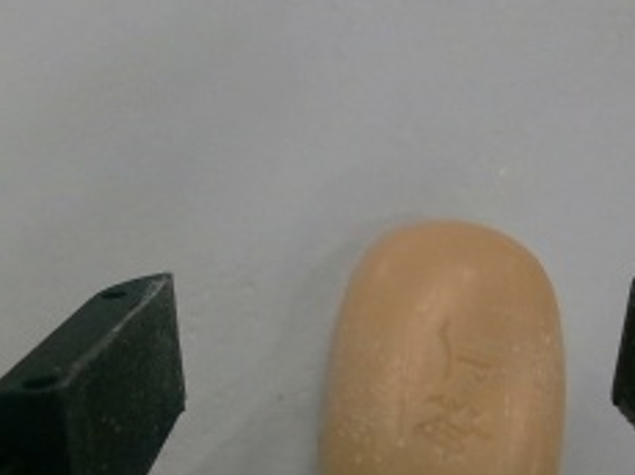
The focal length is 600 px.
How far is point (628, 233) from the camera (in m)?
0.18
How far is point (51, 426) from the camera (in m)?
0.07
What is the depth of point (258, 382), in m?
0.16
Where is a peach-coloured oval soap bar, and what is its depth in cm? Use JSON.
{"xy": [445, 410], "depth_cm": 13.6}
